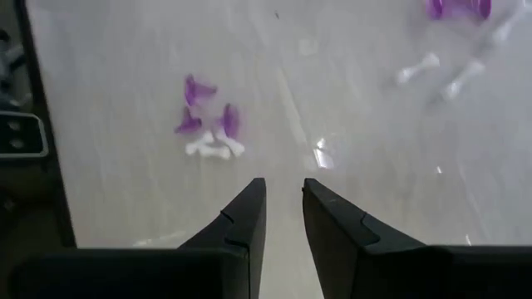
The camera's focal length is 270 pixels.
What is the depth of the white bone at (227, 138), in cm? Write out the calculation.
True span ≈ 2.4 cm
Endpoints: (219, 130), (241, 153)
Apparent span = √((241 - 219)² + (153 - 130)²) = 32 px
Distance from the camera = focal length × true span / apparent span = 270 × 2.4 / 32 = 20.2 cm
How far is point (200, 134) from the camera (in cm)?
20.8
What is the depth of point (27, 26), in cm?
29.3
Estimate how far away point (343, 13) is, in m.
0.174
